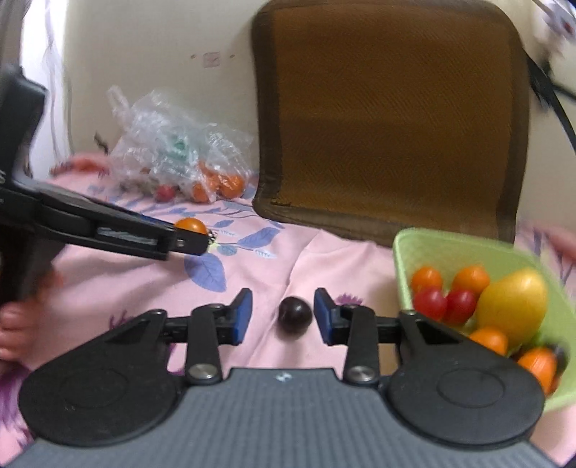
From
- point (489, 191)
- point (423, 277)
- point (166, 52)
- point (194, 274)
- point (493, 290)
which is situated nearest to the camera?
point (493, 290)

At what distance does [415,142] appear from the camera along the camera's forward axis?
291 mm

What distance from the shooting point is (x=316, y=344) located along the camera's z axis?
168 mm

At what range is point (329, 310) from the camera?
10.3cm

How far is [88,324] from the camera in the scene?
0.161 meters

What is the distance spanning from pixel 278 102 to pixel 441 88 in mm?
218

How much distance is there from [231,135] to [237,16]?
0.195 m

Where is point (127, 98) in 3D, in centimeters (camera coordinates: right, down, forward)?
(-31.8, -27.5, 44.4)

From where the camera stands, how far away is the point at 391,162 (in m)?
0.315

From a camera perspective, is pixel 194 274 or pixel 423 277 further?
pixel 194 274

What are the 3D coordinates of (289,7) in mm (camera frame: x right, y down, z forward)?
(12, -298, 267)

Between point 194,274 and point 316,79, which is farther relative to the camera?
point 316,79

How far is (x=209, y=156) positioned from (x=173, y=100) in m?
0.147

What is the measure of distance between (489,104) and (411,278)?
244mm

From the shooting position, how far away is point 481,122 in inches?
9.56

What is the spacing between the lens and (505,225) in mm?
272

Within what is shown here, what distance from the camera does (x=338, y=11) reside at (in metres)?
0.250
